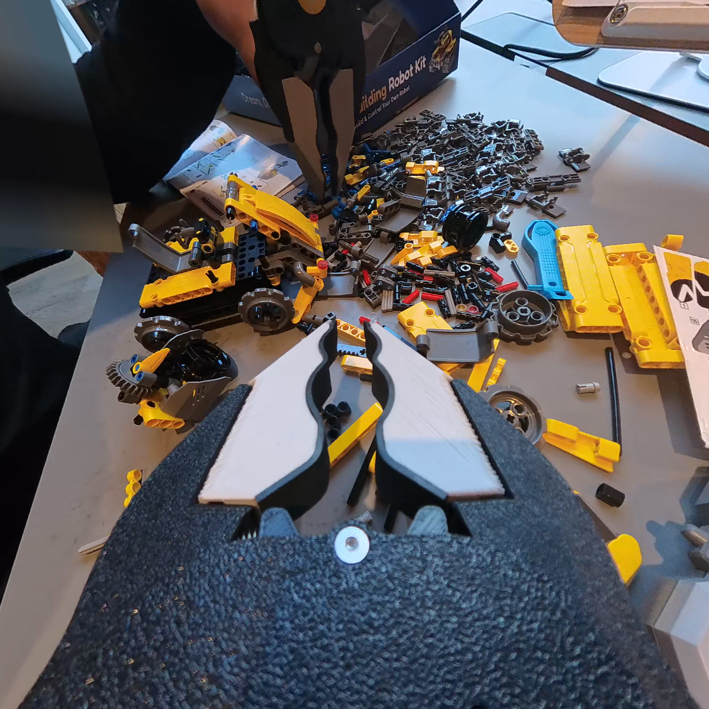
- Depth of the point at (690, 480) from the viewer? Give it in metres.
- Approximately 0.140 m.
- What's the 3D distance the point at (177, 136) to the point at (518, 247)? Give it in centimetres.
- Approximately 36.7 cm.
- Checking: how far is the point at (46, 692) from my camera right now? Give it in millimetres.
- Approximately 40 mm.
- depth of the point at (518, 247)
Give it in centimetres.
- Approximately 23.7 cm.
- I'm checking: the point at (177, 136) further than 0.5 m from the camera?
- No.
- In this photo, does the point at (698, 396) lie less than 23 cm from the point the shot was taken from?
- Yes.
